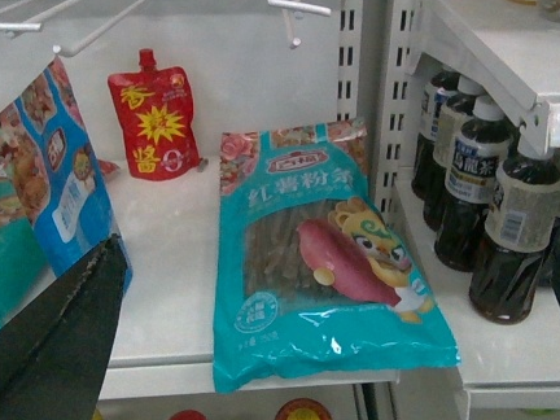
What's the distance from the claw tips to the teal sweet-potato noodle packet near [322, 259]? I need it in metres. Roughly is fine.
0.40 metres
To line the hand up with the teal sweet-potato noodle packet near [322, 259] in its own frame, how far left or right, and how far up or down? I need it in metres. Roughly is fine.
0.02 metres right, 0.27 metres down
